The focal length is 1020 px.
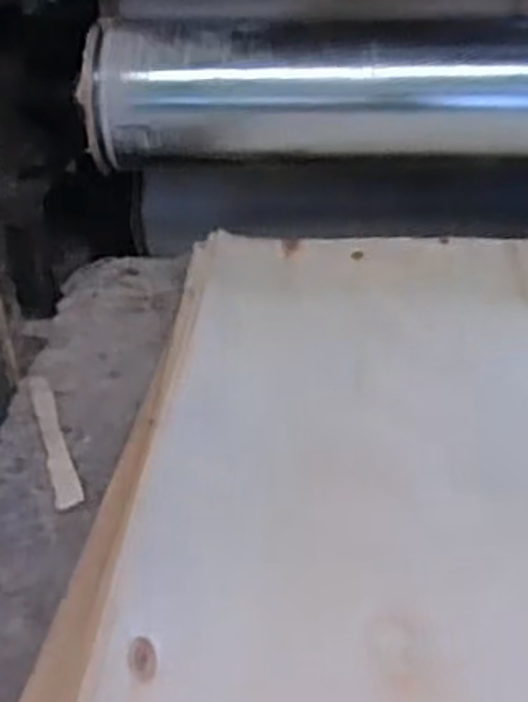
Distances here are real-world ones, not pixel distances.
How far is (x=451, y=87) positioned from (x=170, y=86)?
37.7cm

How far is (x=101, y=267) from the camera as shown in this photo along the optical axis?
55.74 inches

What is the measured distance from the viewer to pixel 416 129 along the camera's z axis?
139.4cm

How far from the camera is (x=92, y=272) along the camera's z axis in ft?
4.625

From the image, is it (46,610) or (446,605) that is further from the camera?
(46,610)

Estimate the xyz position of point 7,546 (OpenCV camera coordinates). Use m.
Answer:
(-0.240, 0.182, 0.967)

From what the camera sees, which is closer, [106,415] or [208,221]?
[106,415]

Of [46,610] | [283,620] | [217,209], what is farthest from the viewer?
[217,209]

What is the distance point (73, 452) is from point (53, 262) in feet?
1.910

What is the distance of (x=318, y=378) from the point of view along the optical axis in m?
1.080

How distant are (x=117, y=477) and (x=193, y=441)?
4.37 inches

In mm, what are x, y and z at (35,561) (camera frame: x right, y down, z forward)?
(-209, 192, 949)

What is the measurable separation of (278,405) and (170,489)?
0.566 feet

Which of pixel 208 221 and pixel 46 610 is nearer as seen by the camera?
pixel 46 610

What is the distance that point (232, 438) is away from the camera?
971 millimetres

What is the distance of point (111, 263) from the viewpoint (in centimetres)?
142.8

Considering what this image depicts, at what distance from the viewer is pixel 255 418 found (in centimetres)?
100.4

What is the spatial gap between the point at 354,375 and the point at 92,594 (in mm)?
372

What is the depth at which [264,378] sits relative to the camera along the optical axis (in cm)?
106.4

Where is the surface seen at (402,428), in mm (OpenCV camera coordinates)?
(135, 75, 1002)

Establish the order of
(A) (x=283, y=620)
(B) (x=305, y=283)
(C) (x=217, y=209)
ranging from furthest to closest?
(C) (x=217, y=209), (B) (x=305, y=283), (A) (x=283, y=620)

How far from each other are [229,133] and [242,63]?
0.101m

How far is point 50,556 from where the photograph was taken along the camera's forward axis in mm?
953
